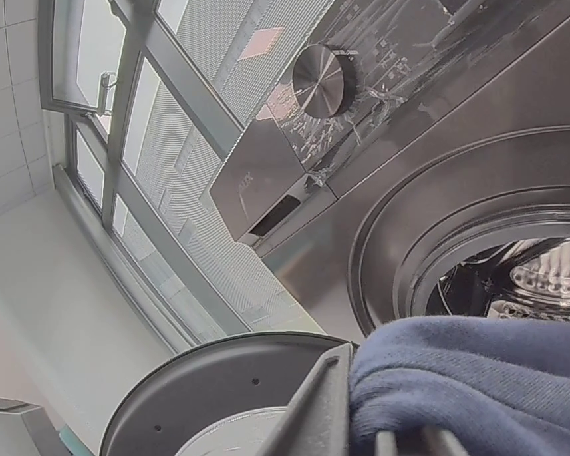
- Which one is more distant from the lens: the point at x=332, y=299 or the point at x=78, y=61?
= point at x=78, y=61
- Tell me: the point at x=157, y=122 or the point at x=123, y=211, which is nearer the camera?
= point at x=157, y=122
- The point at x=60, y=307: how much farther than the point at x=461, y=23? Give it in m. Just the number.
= 3.17
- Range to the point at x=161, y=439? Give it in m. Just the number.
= 0.37
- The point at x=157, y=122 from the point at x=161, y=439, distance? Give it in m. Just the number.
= 1.98
